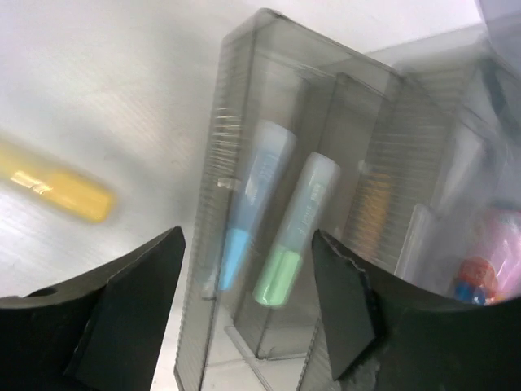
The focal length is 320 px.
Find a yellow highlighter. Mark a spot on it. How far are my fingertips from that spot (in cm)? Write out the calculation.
Where the fingertips would meet: at (247, 235), depth: about 14.9 cm
Yellow highlighter: at (75, 193), depth: about 21.4 cm
Forward = object depth - fingertip depth = 21.4 - 14.9 = 6.5 cm
Right of the fingertips: about -11.9 cm
Down from the fingertips: about -2.1 cm
Straight-line distance = sqrt(forward^2 + right^2 + down^2) = sqrt(6.5^2 + (-11.9)^2 + (-2.1)^2) = 13.7 cm
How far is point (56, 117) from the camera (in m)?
0.21
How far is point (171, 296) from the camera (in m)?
0.13
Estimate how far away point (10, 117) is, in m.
0.20
